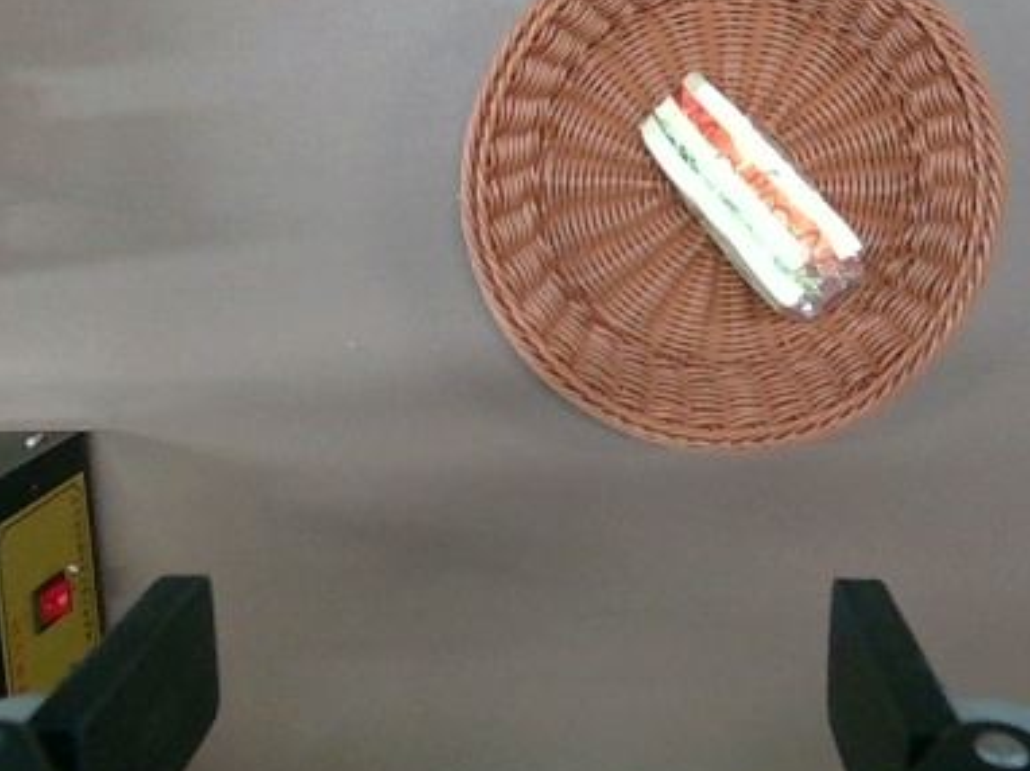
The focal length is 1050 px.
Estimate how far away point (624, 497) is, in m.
0.64
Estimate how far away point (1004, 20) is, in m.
0.60
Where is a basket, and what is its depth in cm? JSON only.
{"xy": [548, 276], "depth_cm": 60.7}
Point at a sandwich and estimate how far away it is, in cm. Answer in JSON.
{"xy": [750, 198], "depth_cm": 52.2}
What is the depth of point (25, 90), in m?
0.62
